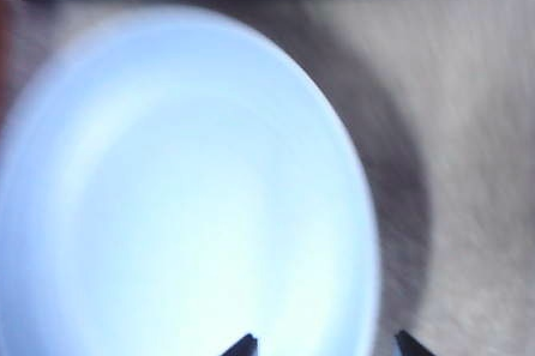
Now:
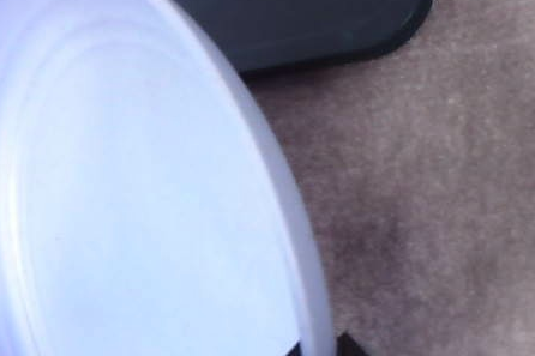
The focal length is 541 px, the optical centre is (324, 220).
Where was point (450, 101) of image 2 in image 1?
out of view
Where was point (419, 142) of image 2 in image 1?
[492, 78]
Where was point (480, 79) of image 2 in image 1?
out of view
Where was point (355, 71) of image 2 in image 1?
out of view
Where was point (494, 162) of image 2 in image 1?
out of view
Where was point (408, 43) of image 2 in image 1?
out of view
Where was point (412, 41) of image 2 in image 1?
out of view
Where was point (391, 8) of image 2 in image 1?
out of view
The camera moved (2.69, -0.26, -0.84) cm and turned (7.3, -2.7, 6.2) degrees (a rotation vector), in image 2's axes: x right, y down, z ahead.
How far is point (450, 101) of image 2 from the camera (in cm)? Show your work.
In image 1: out of view, so can't triangulate
Depth by eye ≈ 18.7 cm
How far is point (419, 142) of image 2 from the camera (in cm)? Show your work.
In image 1: (492, 78)
Lens distortion: small
With the camera's turn undone = (492, 78) rotated by (-7.3, 2.7, -6.2) degrees = (503, 130)
Disparity in x = 503 - 419 = 84 px
Pixels from centre = 503 - 324 = 179 px
Depth = (focal length · move right - pixels from centre · move ahead) / disparity = (541 · 2.69 - 179 · (-0.84)) / 84 = (1455.29 - (-150.36)) / 84 = 1605.65 / 84 = 19.1 cm
